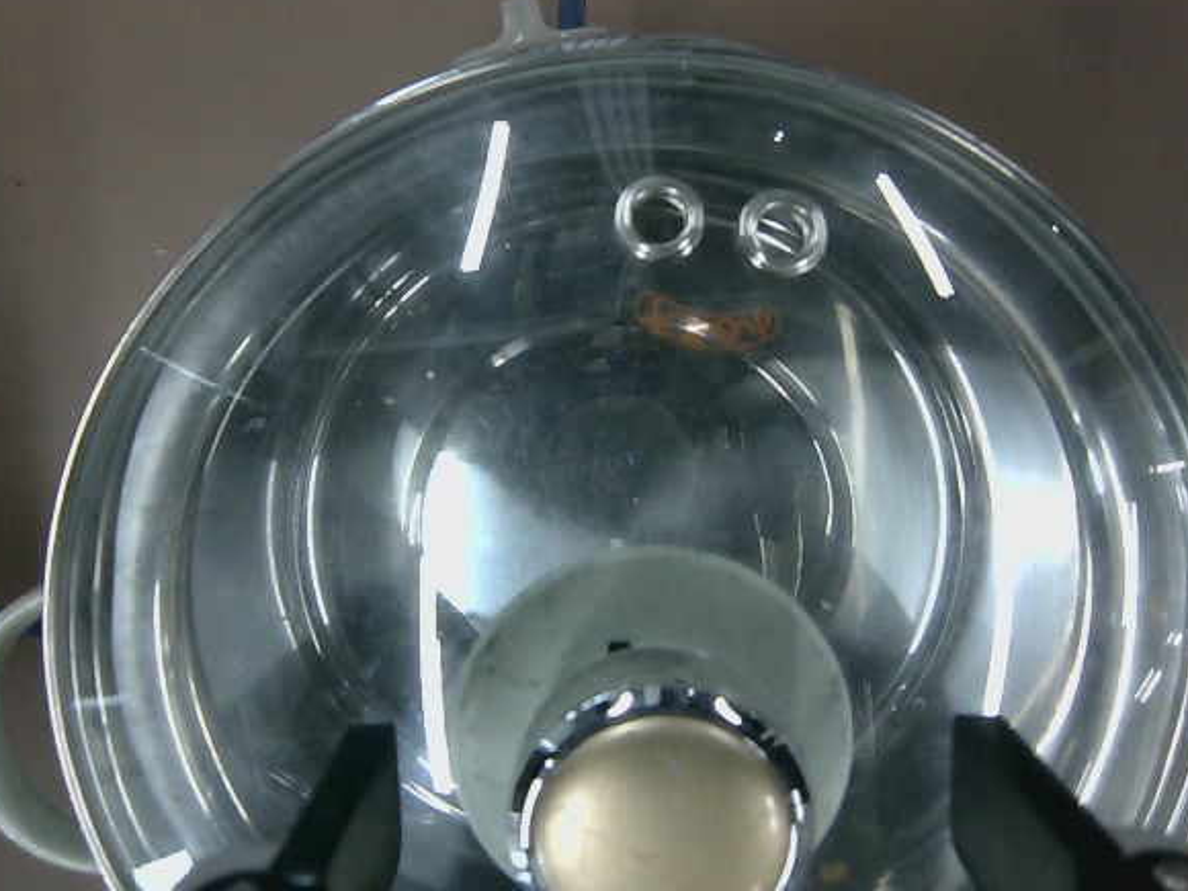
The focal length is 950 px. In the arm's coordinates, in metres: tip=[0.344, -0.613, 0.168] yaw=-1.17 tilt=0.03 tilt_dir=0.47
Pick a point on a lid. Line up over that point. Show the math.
Lid: at (445, 425)
Spot straight below the gripper: (668, 742)
Gap right in the picture ≈ -0.057 m
Gap up in the picture ≈ 0.042 m
Picture right, in the arm's axes = (cos(yaw), sin(yaw)) = (cos(-1.17), sin(-1.17)) = (0.390, -0.921)
Picture up, in the arm's axes = (-sin(yaw), cos(yaw)) = (0.921, 0.390)
Move = gap right * picture right + gap up * picture up = -0.057 * (0.390, -0.921) + 0.042 * (0.921, 0.390) = (0.016, 0.069) m
Target = tip + move = (0.344, -0.613) + (0.016, 0.069) = (0.360, -0.544) m
Length of the move = sqrt(0.016^2 + 0.069^2) = 0.071 m
Lined up to begin with (within 0.02 m)? 0.071 >= 0.02, so no
